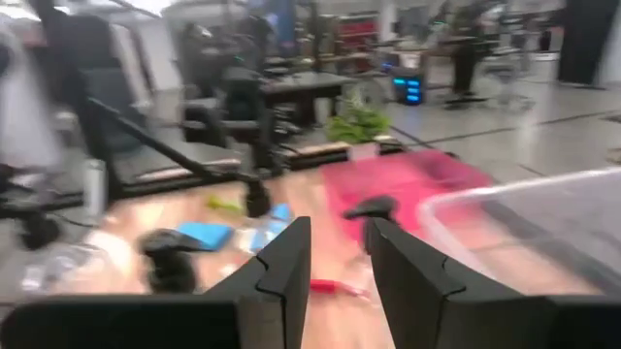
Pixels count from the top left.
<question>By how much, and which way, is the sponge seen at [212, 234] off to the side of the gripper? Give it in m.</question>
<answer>To line the gripper up with the sponge seen at [212, 234], it needs to move 0.165 m to the left.</answer>
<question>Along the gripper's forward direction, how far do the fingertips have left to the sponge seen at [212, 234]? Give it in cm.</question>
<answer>In the pointing direction, the distance still to close between the jaws and the sponge seen at [212, 234] is 33.8 cm.</answer>
